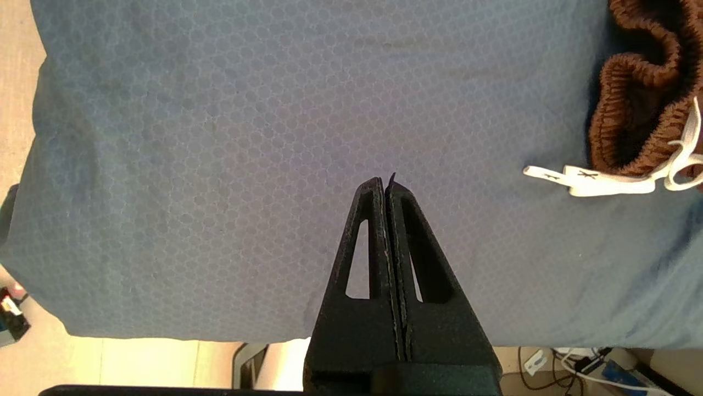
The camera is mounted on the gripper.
Measured from the camera, the closer of the spot at column 559, row 363 and the spot at column 209, row 69 is the spot at column 209, row 69.
Measured from the camera, the closer of the spot at column 419, row 150 and the spot at column 416, row 325 is the spot at column 416, row 325.
Measured from the camera, the closer of the spot at column 49, row 146 and the spot at column 583, row 284 is the spot at column 49, row 146.
The spot at column 300, row 73 has a depth from the camera of 21.4 centimeters.
Taking depth into account, the spot at column 559, row 363 and the spot at column 416, row 325 are 145.6 centimeters apart.
A straight line from the spot at column 209, row 69 to the spot at column 49, row 146 would be 10.3 centimeters long.
